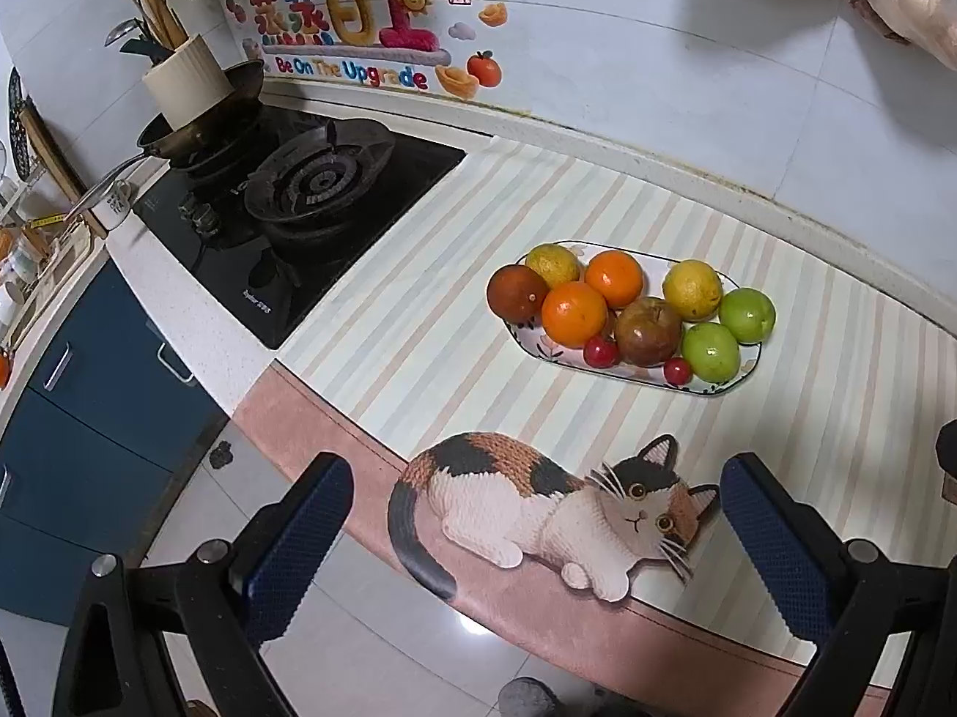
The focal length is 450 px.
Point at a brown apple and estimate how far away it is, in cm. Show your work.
Position in the image: (647, 330)
Edge pixels: (648, 296), (648, 366)
Apparent size = 366 - 296 = 70 px
Physical size ≈ 6.5 cm
Depth = focal length * physical size / apparent size = 450 * 6.5 / 70 = 41.8 cm
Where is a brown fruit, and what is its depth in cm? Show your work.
Position in the image: (516, 291)
Edge pixels: (502, 319), (528, 267)
Apparent size = sqrt((528 - 502)^2 + (319 - 267)^2) = 58 px
Physical size ≈ 5.4 cm
Depth = focal length * physical size / apparent size = 450 * 5.4 / 58 = 41.9 cm
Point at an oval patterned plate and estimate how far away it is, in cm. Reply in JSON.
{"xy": [533, 340], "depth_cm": 45.0}
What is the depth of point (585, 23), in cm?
45.6
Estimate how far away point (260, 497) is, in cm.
110.9
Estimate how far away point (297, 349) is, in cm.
47.3
